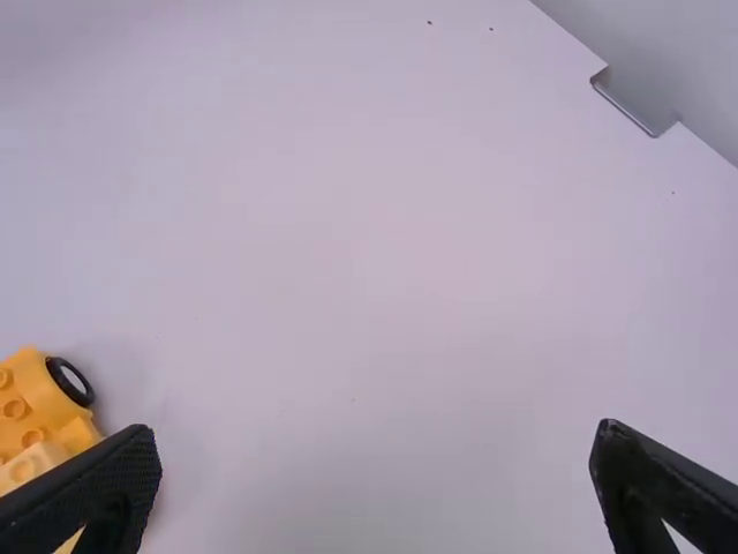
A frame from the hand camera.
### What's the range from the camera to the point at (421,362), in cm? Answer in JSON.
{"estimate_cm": 23.6}

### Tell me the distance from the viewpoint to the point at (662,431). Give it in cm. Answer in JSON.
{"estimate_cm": 23.6}

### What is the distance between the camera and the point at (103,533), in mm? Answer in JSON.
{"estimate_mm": 81}

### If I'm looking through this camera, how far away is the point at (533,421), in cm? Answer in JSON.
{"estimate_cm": 23.1}

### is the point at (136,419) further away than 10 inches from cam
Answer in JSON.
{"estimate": false}

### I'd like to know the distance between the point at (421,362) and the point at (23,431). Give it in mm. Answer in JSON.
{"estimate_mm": 179}

